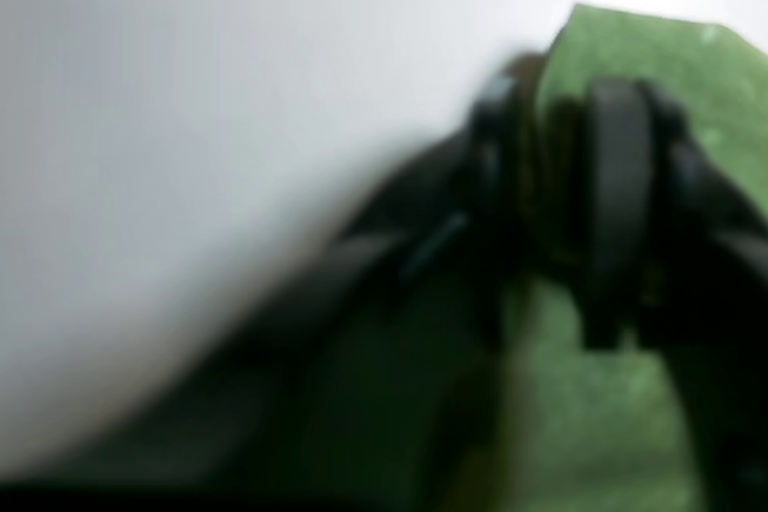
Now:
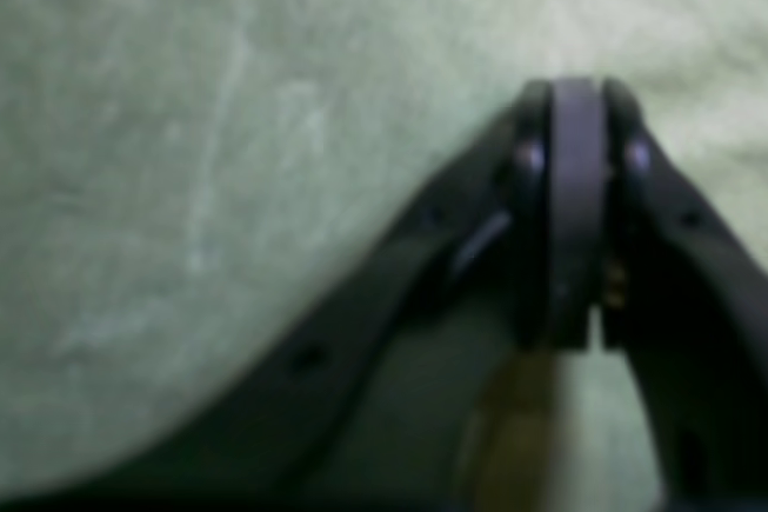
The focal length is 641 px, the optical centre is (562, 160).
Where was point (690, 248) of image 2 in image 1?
on the gripper
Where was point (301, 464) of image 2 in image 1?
on the gripper
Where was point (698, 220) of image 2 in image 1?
on the gripper
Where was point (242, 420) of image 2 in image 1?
on the gripper
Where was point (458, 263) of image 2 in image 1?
on the gripper
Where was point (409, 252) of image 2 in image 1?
on the gripper
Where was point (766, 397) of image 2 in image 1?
on the gripper
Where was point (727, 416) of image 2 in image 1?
on the gripper
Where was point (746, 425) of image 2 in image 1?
on the gripper
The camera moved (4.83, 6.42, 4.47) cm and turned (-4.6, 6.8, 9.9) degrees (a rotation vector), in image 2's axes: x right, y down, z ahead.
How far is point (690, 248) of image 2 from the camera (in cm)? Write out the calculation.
Match in image 1: it moves with the camera, so can't triangulate
Depth by eye ≈ 8.0 cm
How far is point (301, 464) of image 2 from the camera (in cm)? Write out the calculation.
Match in image 1: it moves with the camera, so can't triangulate
Depth by eye ≈ 5.3 cm
